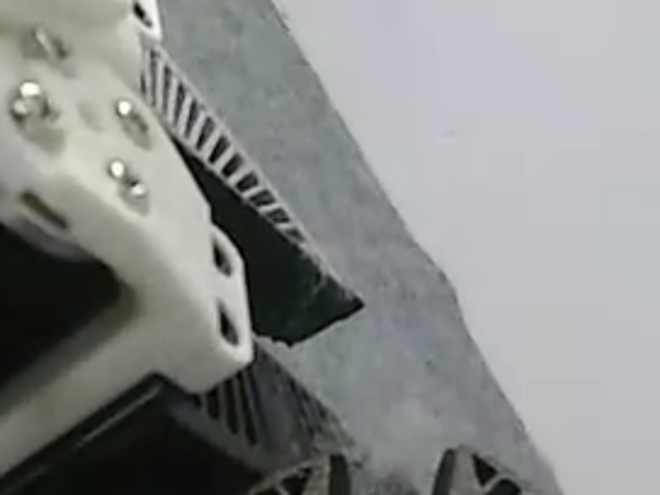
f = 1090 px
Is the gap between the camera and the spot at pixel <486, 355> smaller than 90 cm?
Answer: yep
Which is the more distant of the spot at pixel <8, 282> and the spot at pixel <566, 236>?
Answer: the spot at pixel <566, 236>
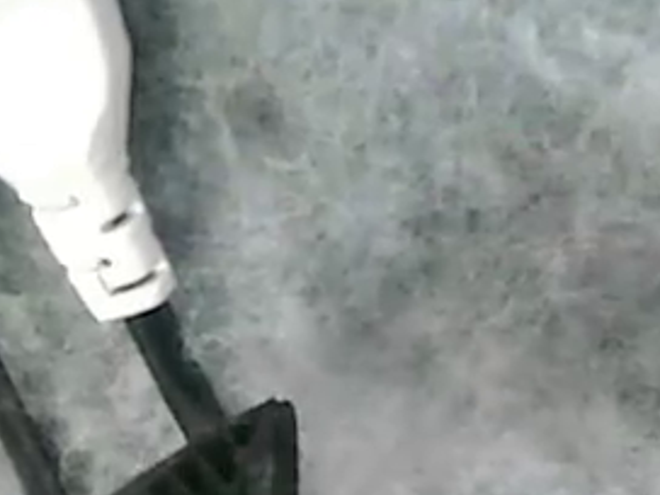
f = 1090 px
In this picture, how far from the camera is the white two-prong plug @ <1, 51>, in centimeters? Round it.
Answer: 10 cm
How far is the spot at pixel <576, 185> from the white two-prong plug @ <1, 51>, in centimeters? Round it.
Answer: 6 cm
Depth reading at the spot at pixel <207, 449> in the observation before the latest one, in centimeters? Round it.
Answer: 11 cm
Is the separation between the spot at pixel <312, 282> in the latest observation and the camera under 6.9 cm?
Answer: nope
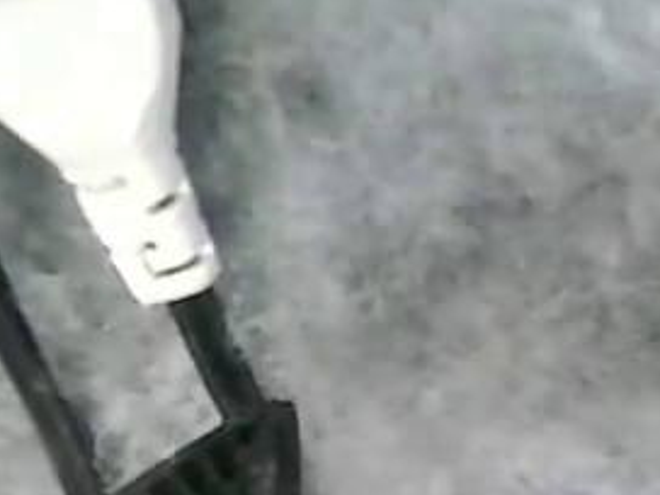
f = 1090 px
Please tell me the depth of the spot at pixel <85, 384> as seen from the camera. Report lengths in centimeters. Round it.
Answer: 13 cm
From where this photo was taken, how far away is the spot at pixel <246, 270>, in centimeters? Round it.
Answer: 12 cm
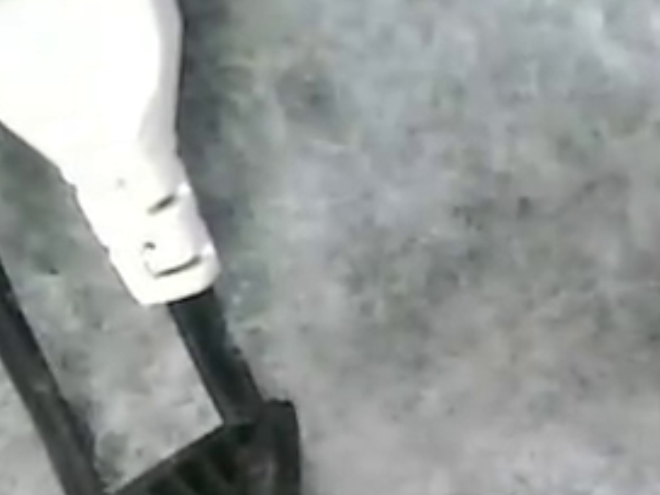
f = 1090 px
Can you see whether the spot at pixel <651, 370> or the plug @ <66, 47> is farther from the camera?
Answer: the spot at pixel <651, 370>
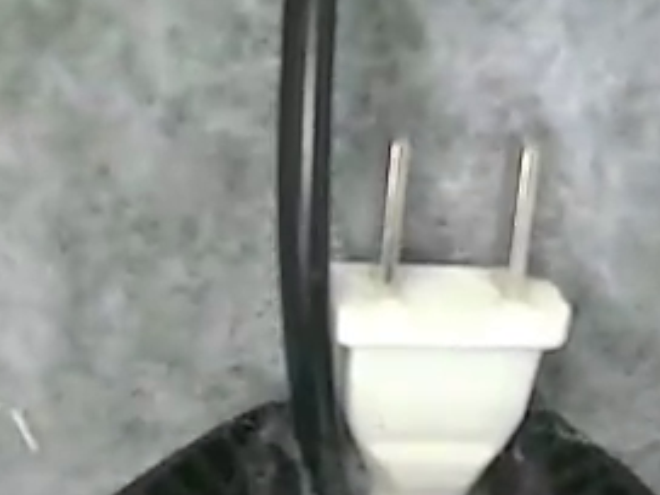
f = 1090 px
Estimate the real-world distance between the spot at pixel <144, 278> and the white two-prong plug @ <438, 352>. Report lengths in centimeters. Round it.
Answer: 3 cm
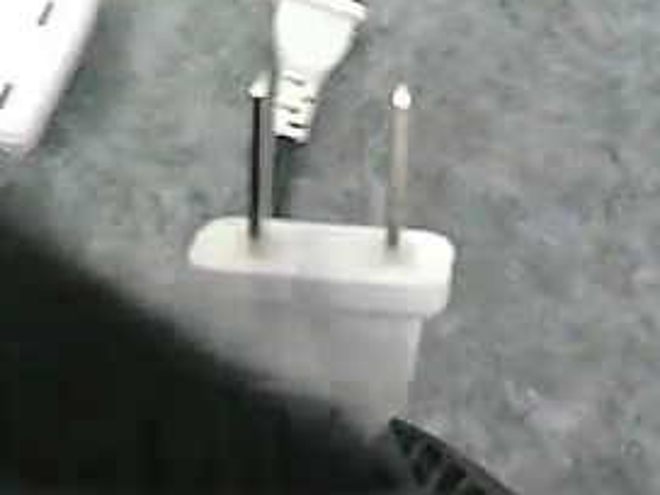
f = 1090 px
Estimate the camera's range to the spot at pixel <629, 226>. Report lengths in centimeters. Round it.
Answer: 30 cm
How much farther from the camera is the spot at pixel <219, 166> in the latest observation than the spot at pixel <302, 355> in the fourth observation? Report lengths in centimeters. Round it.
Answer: 16 cm
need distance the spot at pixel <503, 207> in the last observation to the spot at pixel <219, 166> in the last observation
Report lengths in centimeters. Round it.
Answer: 8 cm
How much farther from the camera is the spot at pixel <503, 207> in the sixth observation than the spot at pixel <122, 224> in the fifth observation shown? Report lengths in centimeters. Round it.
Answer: 18 cm
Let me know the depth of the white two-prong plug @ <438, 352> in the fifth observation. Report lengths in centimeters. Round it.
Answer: 10 cm
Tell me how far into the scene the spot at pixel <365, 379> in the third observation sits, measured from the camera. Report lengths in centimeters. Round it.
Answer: 12 cm
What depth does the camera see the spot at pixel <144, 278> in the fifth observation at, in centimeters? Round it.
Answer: 11 cm
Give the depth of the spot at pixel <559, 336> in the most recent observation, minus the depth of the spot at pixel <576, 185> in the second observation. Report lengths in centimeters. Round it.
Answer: 18 cm
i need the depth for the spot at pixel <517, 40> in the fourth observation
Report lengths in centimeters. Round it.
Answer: 10 cm
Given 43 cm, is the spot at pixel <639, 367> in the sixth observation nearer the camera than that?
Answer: yep
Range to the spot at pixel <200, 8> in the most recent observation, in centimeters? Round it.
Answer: 28 cm
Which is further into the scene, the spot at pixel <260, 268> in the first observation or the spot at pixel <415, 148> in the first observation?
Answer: the spot at pixel <415, 148> in the first observation
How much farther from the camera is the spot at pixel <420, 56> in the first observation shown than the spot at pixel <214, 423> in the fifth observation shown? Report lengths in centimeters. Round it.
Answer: 47 cm
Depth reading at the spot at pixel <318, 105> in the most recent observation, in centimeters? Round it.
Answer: 29 cm
